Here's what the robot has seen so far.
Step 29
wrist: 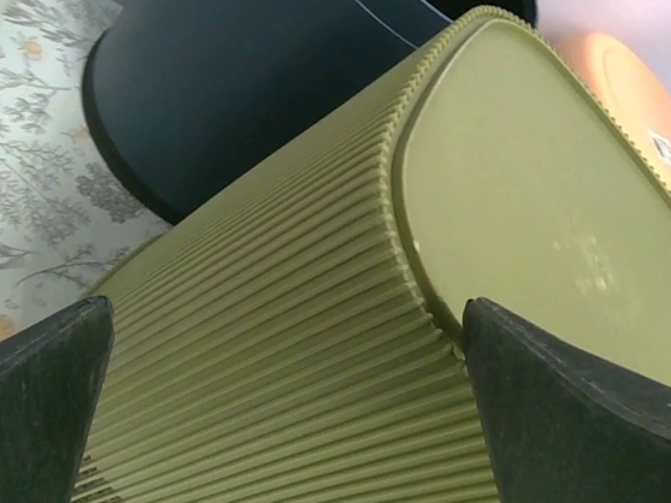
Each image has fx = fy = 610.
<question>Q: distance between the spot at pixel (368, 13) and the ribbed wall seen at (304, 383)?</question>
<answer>Estimated: 8.7 inches.</answer>
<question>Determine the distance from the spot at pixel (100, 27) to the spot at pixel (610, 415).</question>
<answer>roughly 20.8 inches</answer>
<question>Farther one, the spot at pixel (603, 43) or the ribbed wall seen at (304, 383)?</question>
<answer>The spot at pixel (603, 43) is farther.</answer>
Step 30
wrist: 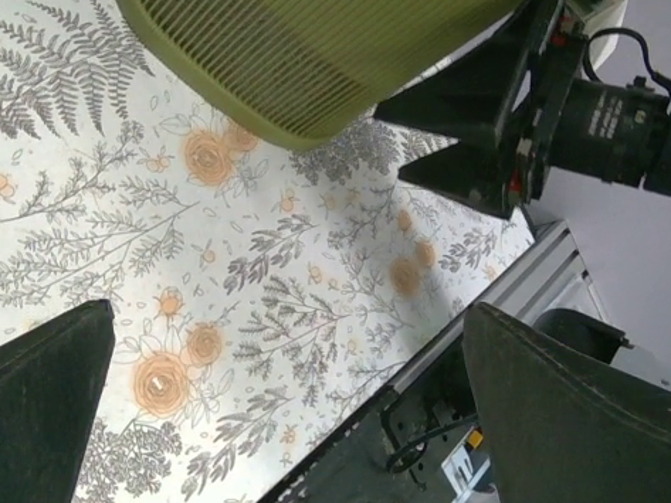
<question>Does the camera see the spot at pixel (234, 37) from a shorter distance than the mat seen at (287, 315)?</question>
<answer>yes</answer>
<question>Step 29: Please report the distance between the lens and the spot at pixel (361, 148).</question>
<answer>I'd estimate 7.1 inches.</answer>
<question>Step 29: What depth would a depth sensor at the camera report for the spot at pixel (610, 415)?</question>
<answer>The spot at pixel (610, 415) sits about 3.3 inches away.</answer>
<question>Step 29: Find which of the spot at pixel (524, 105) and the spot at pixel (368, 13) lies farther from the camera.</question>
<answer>Farther: the spot at pixel (368, 13)</answer>
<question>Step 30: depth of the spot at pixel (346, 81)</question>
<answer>Roughly 16.7 inches.</answer>
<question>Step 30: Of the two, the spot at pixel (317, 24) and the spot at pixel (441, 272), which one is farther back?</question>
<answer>The spot at pixel (441, 272), by depth.</answer>
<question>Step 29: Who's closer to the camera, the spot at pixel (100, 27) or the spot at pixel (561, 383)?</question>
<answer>The closer one is the spot at pixel (561, 383).</answer>
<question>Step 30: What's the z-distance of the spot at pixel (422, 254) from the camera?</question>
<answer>The camera is 23.7 inches from the spot at pixel (422, 254).</answer>
